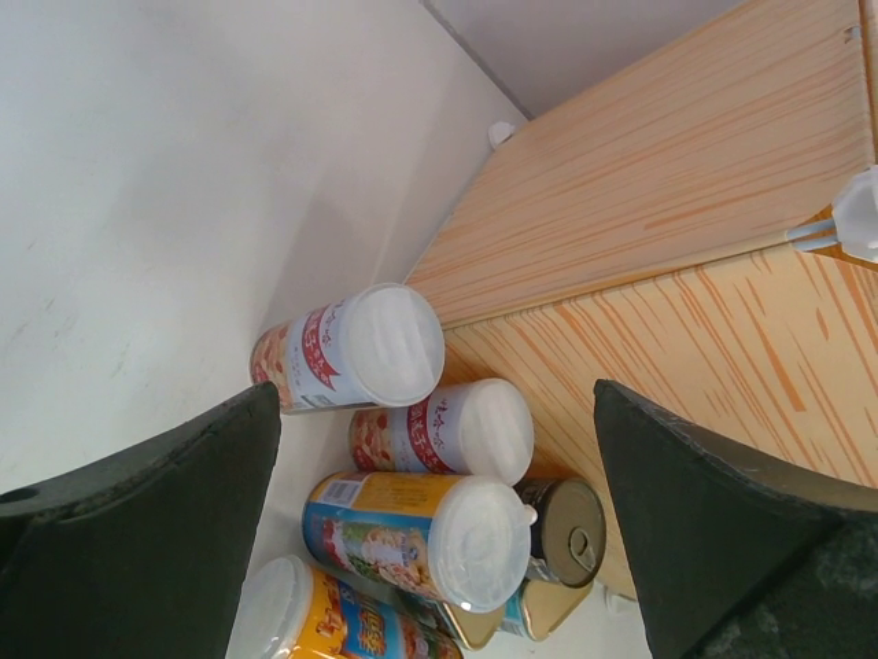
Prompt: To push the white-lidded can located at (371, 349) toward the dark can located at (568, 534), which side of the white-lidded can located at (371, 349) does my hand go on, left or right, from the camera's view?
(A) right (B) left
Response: (B) left

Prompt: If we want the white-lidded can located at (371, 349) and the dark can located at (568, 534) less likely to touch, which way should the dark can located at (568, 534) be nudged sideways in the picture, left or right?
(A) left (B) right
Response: (B) right

